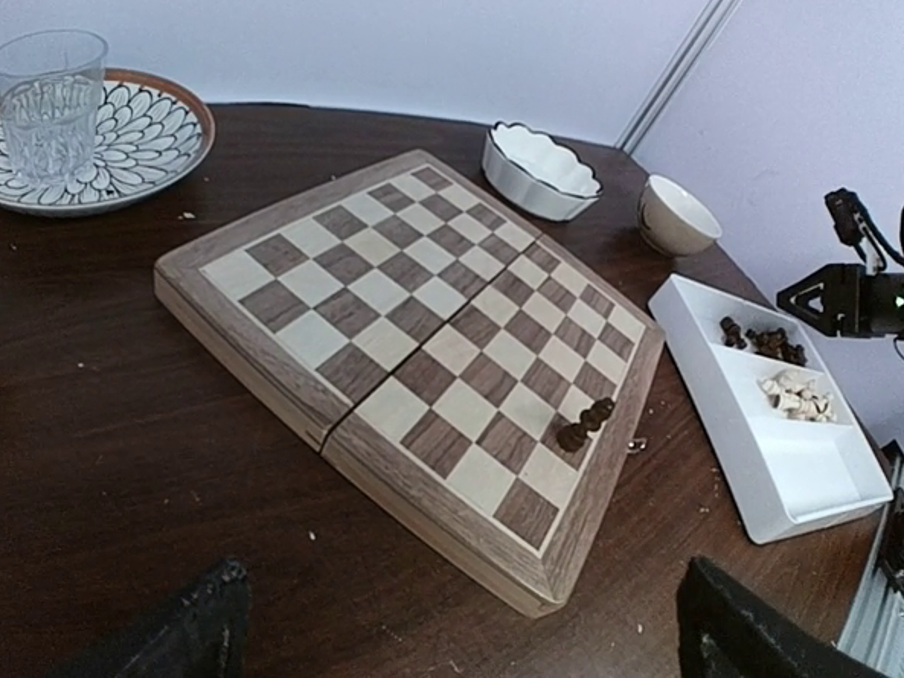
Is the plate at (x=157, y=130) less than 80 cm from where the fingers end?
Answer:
yes
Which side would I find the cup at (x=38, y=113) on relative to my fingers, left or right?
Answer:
left
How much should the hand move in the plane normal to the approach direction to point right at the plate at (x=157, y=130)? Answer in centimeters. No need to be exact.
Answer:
25 cm to the left; 9 cm up
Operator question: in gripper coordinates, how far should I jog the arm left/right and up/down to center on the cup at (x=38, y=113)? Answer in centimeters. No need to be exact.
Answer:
26 cm to the left; 12 cm up
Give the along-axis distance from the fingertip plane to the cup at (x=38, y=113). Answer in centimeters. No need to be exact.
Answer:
19 cm
